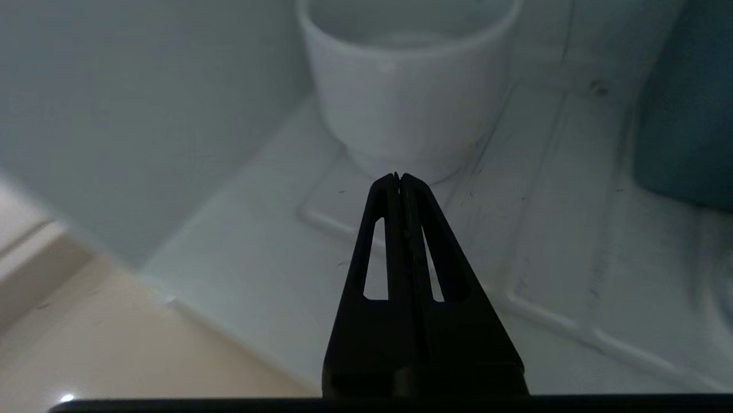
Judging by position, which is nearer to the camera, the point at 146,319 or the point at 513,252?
the point at 513,252

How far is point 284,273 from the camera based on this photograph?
0.554 ft

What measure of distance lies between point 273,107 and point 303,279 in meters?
0.10

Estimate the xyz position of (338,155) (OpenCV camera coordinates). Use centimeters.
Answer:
(-1.5, -2.8, 20.2)

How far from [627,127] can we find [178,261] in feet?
0.75

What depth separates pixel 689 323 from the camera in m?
0.13

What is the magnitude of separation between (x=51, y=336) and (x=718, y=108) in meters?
0.33

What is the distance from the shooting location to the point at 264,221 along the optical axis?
0.18 metres

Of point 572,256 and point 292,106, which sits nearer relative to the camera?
point 572,256

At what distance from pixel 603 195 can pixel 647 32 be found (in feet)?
0.28

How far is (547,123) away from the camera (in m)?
0.19

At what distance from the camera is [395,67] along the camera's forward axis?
0.439 feet

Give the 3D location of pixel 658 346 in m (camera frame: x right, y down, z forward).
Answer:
(0.104, 0.050, 0.129)

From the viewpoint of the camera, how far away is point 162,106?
15.7 centimetres

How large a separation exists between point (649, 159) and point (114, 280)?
0.991 ft

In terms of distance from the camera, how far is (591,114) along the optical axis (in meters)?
0.19

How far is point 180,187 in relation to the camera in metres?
0.18

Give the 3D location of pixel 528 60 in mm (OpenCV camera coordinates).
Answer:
(95, -84, 213)

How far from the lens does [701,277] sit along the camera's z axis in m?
0.14

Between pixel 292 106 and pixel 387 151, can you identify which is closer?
pixel 387 151

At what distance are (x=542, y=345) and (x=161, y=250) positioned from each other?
17.1 cm
